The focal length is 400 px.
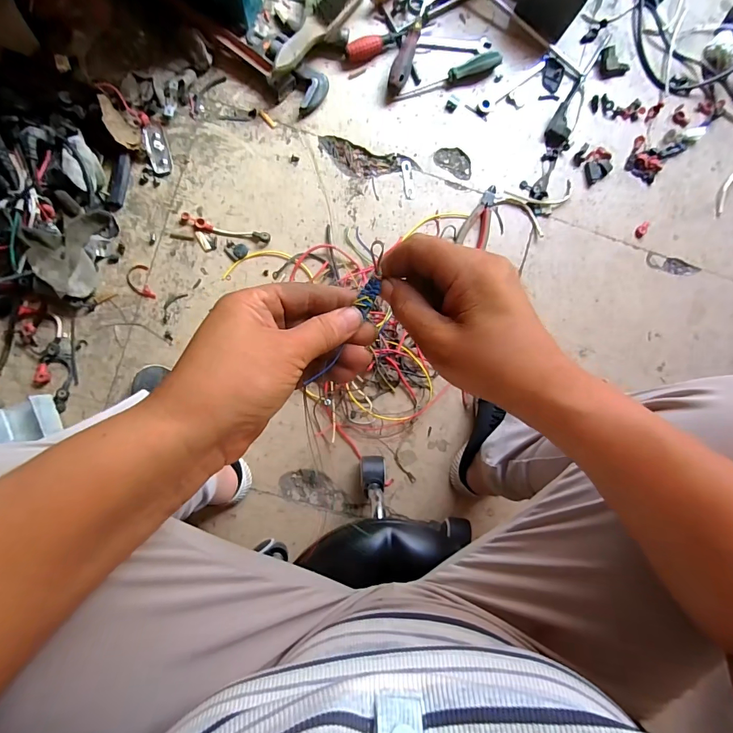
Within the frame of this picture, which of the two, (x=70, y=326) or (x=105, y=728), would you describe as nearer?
(x=105, y=728)

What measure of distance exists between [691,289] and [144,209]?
3.146 feet

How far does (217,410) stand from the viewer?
0.615 ft

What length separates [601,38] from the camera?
2.376 ft

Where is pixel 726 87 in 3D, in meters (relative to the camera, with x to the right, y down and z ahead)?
(0.655, -0.508, 0.731)

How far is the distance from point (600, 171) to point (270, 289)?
2.427 feet

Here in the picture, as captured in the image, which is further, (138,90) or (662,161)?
(662,161)

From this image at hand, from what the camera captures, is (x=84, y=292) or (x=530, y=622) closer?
(x=530, y=622)

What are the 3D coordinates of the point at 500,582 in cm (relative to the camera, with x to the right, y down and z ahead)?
(12.2, 19.7, 36.7)

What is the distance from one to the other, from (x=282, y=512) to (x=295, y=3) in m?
0.845

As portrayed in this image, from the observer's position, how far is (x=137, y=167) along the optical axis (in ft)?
2.117

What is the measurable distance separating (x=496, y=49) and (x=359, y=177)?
0.334 metres

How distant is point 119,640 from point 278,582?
5.09 inches

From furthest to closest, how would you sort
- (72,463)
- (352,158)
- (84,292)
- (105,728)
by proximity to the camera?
(352,158) > (84,292) > (105,728) > (72,463)

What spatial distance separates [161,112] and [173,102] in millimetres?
25

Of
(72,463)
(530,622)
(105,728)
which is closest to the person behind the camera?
(72,463)

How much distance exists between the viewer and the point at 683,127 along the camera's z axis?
733 mm

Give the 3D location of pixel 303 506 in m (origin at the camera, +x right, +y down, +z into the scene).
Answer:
(-0.104, 0.233, 0.669)

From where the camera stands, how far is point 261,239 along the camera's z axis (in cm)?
66.1

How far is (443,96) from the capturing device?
69.9 centimetres

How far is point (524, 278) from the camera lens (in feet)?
2.335

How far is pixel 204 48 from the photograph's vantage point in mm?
647

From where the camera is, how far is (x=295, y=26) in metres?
0.642
